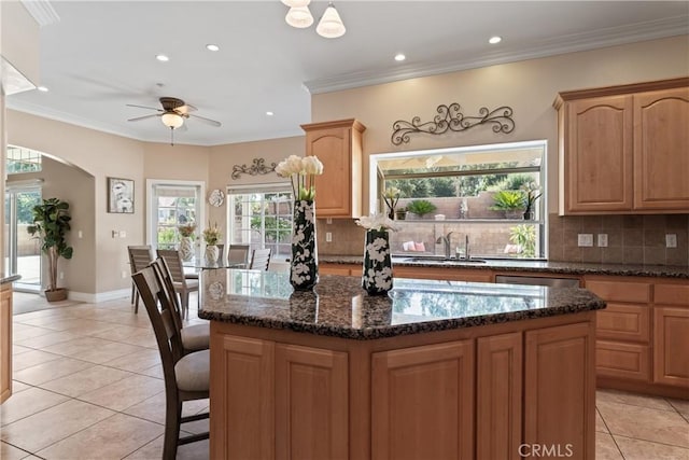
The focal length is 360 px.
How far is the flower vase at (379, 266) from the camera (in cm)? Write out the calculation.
Opposite edges: (377, 230), (377, 295)
Real size ≈ 31.0 cm
Apparent size = 295 - 230 = 65 px
Depth = focal length × real size / apparent size = 360 × 31.0 / 65 = 171.7 cm
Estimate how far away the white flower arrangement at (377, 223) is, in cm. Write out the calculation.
Opposite edges: (356, 223), (397, 223)
Real size ≈ 19.1 cm
Apparent size = 397 - 356 = 41 px
Depth = focal length × real size / apparent size = 360 × 19.1 / 41 = 167.7 cm
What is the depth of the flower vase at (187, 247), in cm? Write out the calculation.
Opposite edges: (186, 236), (186, 261)
Real size ≈ 36.2 cm
Apparent size = 261 - 236 = 25 px
Depth = focal length × real size / apparent size = 360 × 36.2 / 25 = 521.3 cm
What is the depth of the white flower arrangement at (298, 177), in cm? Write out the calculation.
Opposite edges: (275, 170), (323, 170)
Real size ≈ 24.3 cm
Apparent size = 323 - 275 = 48 px
Depth = focal length × real size / apparent size = 360 × 24.3 / 48 = 182.2 cm
